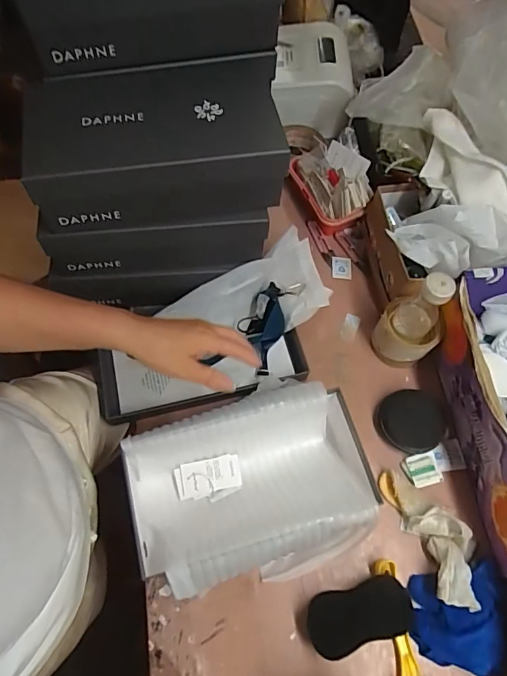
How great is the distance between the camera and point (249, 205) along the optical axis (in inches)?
22.88

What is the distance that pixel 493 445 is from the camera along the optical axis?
0.573 m

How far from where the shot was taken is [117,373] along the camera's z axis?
679 mm

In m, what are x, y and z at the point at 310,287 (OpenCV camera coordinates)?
(0.090, -0.080, 0.709)

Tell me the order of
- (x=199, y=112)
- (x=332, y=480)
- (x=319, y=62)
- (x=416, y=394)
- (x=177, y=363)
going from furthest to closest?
(x=319, y=62)
(x=416, y=394)
(x=332, y=480)
(x=199, y=112)
(x=177, y=363)

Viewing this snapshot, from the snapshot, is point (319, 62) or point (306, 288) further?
point (319, 62)

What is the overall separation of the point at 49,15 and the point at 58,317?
33.0 cm

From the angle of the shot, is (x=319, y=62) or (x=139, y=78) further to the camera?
(x=319, y=62)

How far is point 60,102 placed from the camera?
1.645 feet

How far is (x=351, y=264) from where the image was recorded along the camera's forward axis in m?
0.805

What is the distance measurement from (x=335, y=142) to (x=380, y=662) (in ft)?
2.517

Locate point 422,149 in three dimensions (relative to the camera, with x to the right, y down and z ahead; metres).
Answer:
(0.280, -0.314, 0.746)

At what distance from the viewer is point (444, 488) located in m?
0.646

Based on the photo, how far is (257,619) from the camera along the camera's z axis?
571mm

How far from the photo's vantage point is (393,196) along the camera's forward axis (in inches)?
30.21

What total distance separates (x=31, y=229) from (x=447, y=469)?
89.4cm

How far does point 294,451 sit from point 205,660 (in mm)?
277

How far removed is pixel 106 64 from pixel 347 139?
16.34 inches

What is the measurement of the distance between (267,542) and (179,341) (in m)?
0.255

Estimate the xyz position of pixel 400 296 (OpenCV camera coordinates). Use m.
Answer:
(0.225, -0.063, 0.685)

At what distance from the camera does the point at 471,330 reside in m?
0.604

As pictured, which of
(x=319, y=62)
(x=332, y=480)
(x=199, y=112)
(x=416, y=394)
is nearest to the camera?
(x=199, y=112)

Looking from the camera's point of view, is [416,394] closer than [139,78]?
No
